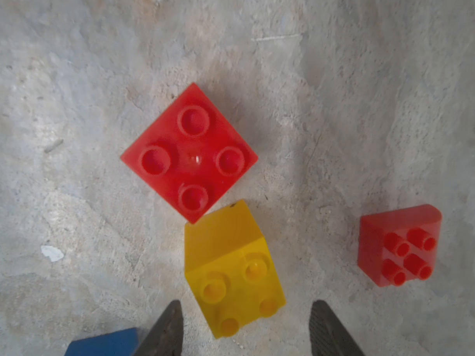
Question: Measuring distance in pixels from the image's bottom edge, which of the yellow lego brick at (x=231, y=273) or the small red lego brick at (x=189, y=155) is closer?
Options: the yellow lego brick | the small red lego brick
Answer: the yellow lego brick

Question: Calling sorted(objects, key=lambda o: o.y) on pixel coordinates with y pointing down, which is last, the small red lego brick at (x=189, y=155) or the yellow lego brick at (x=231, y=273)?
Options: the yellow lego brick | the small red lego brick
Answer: the yellow lego brick

